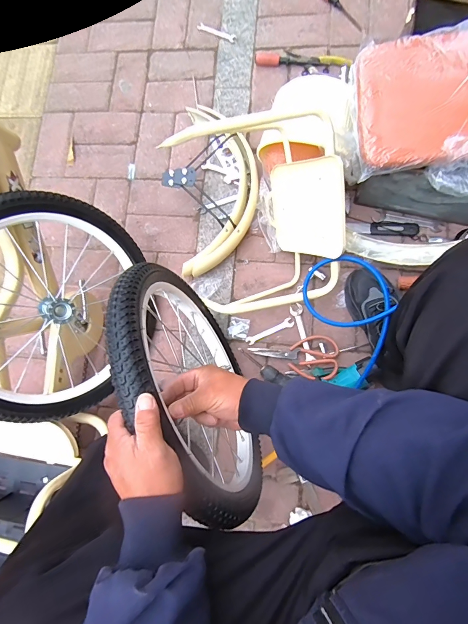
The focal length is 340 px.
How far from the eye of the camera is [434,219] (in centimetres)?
80.5

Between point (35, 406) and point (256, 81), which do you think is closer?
point (35, 406)

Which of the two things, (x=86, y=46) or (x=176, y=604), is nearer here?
(x=176, y=604)

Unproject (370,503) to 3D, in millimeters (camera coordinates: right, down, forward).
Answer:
(131, 183, 323)

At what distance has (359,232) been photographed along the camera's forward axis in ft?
2.641

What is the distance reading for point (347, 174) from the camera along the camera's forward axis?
719mm

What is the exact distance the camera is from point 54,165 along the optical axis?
89.7 cm

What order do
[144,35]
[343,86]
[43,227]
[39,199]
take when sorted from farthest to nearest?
[144,35] → [43,227] → [343,86] → [39,199]

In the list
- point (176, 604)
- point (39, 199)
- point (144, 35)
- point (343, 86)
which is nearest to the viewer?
point (176, 604)

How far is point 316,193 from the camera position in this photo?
67.2 centimetres

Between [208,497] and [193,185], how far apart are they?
64.5 cm

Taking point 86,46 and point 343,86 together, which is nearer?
point 343,86

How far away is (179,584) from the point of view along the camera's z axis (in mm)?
291

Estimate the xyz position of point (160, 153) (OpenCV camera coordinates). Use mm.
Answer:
(-189, -411, 872)

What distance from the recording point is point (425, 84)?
615 millimetres

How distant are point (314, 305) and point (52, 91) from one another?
915 millimetres

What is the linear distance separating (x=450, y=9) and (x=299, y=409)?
0.859 m

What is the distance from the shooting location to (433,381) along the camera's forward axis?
13.14 inches

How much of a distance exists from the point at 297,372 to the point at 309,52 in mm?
812

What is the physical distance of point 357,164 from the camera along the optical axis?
66.7 centimetres

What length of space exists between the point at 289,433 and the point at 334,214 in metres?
0.443

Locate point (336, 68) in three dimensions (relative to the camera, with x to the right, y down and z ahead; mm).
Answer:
(258, -613, 848)

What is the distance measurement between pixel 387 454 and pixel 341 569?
117mm
